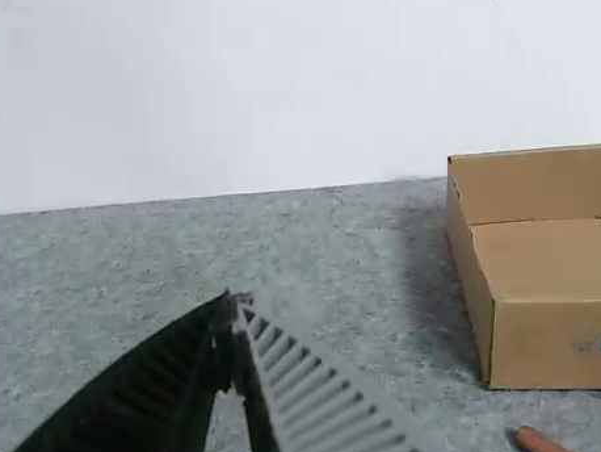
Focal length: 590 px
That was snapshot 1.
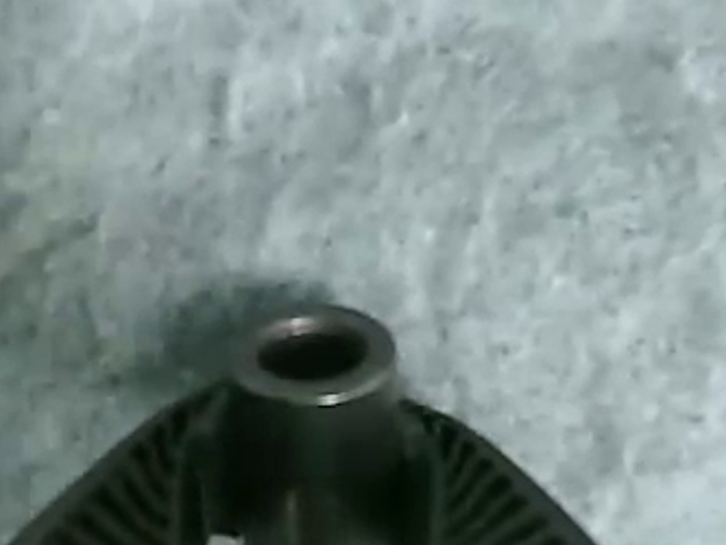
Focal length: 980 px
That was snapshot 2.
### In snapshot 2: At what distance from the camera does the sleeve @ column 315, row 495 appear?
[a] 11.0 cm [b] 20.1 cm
a

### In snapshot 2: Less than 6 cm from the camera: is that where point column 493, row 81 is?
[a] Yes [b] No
b

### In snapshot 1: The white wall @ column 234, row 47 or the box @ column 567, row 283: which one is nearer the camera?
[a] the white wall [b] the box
b

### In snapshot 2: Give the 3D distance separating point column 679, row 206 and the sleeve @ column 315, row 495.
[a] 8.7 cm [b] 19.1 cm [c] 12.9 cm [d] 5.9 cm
d

